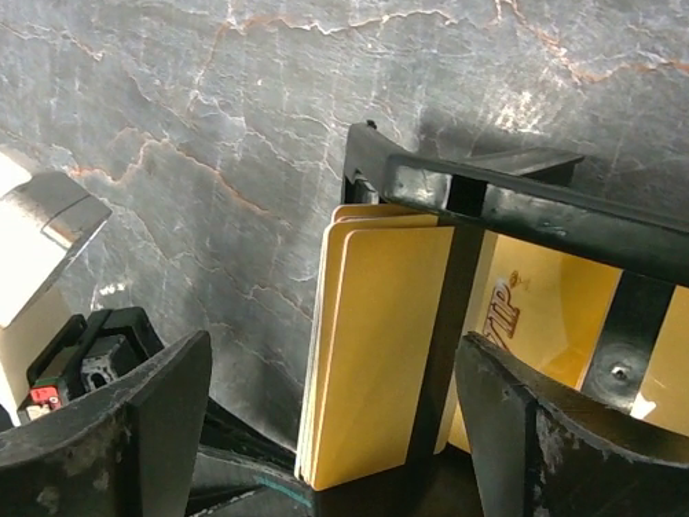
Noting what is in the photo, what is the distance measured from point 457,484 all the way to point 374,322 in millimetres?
66

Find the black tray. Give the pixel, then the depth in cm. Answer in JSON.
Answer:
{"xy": [527, 189], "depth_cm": 9.6}

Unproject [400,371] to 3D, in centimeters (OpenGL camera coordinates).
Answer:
(1.6, -3.3, -15.5)

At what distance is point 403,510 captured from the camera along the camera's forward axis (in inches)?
6.07

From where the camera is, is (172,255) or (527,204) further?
(172,255)

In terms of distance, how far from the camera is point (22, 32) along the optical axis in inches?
11.78

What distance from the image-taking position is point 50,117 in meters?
0.30

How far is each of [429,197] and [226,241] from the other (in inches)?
6.15

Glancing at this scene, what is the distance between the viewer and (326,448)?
0.15 meters

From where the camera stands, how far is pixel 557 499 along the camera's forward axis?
0.08m

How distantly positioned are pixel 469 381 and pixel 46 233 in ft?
0.43

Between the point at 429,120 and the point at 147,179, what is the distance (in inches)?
6.01

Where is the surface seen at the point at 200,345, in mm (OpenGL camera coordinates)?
(-37, -23, -138)

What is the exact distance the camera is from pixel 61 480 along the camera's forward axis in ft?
0.22

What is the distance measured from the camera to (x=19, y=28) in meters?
0.30

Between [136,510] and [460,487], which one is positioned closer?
[136,510]

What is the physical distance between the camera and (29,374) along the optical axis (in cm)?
17.4

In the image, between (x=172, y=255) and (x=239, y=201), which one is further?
(x=172, y=255)
